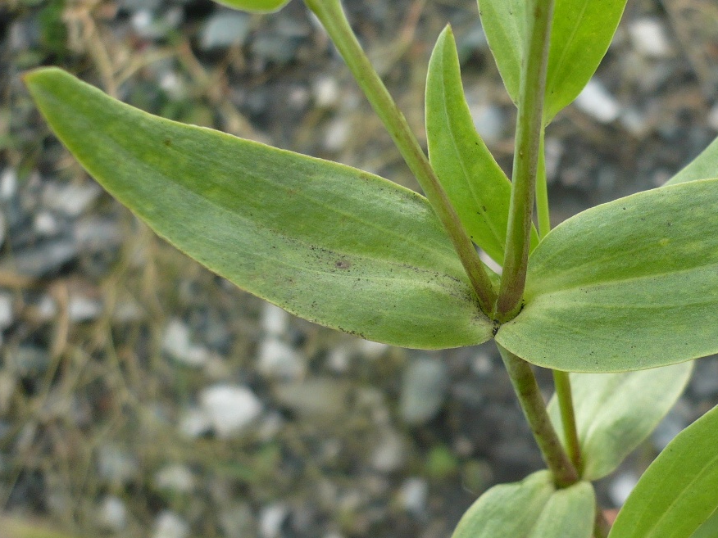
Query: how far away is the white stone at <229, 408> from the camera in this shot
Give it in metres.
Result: 0.256 m
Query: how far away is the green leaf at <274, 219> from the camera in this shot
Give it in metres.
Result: 0.112 m
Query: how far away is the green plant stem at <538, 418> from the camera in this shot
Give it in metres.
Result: 0.126 m
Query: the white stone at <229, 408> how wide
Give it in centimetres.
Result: 1.3 cm
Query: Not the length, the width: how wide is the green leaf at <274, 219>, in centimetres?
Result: 1.5 cm
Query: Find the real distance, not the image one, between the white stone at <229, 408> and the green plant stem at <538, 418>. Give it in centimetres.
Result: 15.0 cm
